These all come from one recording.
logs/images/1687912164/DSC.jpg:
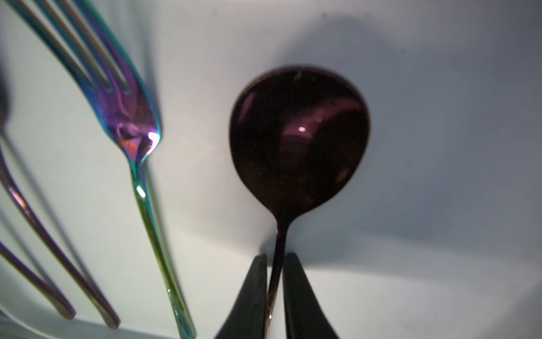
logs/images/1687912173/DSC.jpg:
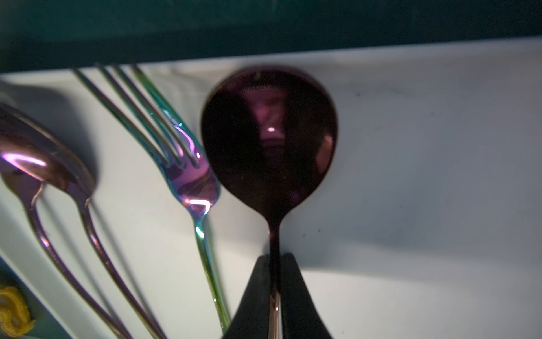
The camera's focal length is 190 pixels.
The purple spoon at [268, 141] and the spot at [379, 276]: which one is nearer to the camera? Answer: purple spoon at [268, 141]
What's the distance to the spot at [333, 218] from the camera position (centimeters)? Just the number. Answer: 8.2
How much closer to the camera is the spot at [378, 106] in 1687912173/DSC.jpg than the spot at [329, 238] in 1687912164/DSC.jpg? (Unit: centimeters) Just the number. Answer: 2.6
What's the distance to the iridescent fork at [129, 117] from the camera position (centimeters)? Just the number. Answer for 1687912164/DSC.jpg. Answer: 6.8
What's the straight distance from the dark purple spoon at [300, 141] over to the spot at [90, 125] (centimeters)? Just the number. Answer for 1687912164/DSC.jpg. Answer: 8.1
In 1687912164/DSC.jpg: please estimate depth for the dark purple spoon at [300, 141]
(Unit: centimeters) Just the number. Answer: 6.4
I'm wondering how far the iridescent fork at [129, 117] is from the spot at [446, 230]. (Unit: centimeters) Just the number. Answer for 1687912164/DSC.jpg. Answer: 13.1
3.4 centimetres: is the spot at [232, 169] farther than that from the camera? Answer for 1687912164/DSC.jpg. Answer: yes
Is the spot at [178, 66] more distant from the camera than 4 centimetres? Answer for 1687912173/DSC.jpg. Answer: yes
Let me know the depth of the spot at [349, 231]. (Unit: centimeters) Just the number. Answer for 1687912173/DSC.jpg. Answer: 8.4
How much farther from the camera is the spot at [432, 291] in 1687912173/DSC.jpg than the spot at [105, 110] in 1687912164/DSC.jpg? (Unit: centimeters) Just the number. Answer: 2.4
